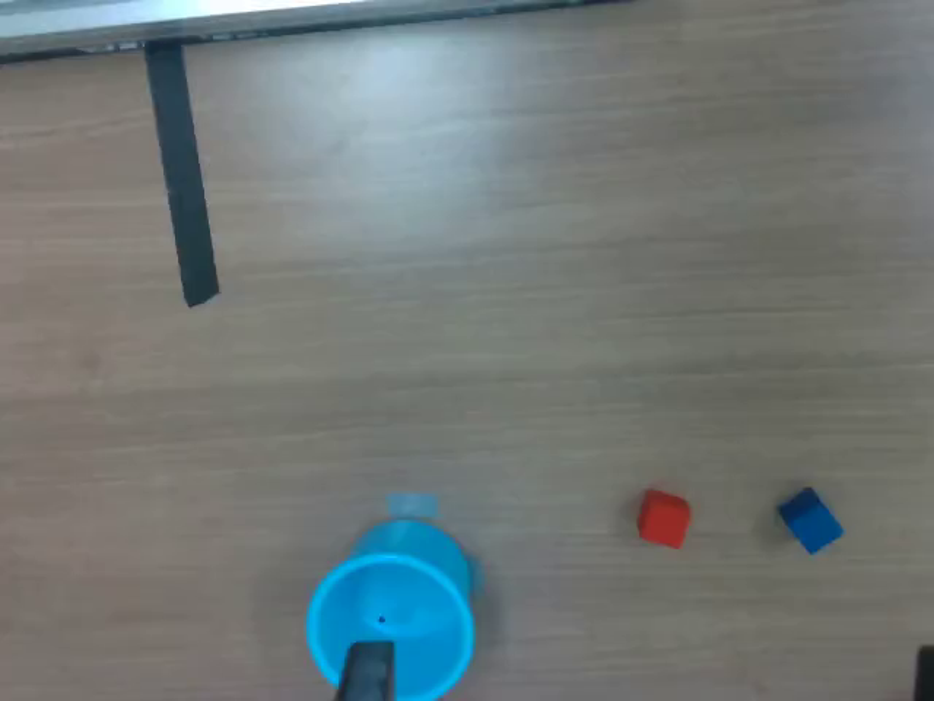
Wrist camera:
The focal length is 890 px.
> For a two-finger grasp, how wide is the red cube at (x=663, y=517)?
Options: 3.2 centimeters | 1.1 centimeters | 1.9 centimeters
3.2 centimeters
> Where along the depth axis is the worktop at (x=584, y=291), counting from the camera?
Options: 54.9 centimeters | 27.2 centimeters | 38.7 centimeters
54.9 centimeters
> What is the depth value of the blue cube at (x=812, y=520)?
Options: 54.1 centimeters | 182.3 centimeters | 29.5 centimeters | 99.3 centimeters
54.1 centimeters
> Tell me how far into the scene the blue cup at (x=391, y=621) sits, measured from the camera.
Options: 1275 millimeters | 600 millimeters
600 millimeters
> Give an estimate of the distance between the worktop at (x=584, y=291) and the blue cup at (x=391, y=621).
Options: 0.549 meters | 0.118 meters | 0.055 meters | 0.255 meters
0.255 meters
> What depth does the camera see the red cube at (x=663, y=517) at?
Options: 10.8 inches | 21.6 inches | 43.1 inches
21.6 inches
